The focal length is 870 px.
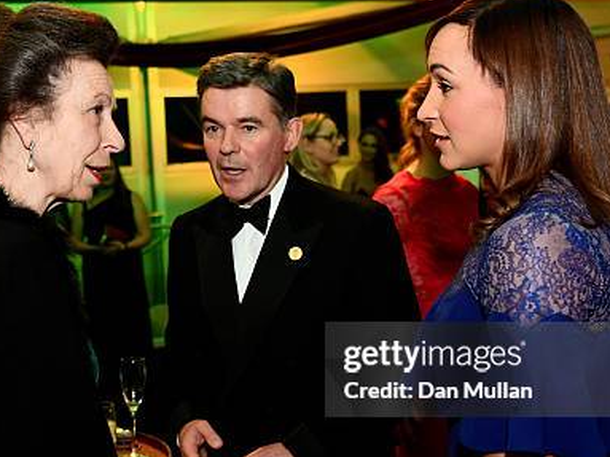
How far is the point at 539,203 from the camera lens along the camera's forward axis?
4.74ft

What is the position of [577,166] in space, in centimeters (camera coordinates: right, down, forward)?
(45, -10, 150)

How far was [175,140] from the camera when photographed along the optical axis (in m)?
8.40

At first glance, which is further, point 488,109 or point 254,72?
point 254,72

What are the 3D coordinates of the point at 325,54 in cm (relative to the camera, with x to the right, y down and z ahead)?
(20, -172, 875)

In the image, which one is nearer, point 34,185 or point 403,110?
point 34,185

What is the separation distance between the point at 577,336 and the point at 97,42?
943mm

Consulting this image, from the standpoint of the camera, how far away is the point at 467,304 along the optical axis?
5.17 ft

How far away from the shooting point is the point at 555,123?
1.50m

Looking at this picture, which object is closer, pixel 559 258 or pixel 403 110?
pixel 559 258

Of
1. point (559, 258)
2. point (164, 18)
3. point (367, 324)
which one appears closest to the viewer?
point (559, 258)

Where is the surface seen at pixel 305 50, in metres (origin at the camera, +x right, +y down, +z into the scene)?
(0.00, -1.40, 6.94)

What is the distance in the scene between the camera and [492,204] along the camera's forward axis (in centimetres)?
155

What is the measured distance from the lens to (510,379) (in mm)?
1450

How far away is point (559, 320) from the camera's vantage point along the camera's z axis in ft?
4.53

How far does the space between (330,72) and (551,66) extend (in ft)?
24.2

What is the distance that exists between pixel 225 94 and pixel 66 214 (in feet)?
14.3

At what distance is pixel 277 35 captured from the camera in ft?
22.7

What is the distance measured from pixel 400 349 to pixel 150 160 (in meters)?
6.35

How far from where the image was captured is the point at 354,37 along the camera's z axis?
6856 mm

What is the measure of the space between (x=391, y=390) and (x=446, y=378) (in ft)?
2.39

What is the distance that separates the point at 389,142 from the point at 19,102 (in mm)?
7563

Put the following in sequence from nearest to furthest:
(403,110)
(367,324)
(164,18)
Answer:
(367,324) < (403,110) < (164,18)
